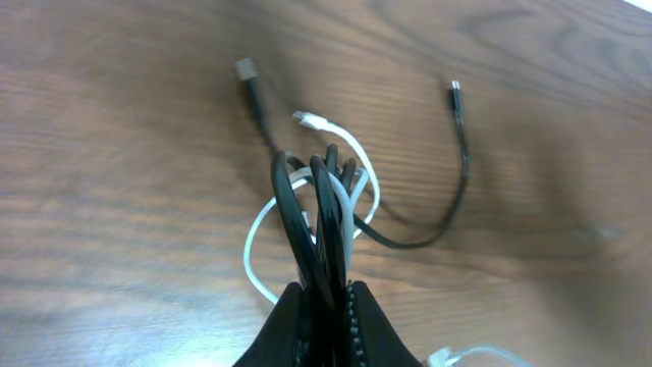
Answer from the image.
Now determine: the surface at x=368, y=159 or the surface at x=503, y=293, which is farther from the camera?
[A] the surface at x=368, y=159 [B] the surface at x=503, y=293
B
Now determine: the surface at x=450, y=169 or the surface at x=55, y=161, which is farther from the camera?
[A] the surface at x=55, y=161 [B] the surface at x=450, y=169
B
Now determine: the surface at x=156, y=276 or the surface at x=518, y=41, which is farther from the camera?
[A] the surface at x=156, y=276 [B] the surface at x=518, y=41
B
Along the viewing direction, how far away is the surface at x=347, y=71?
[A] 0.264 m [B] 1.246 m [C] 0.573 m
A
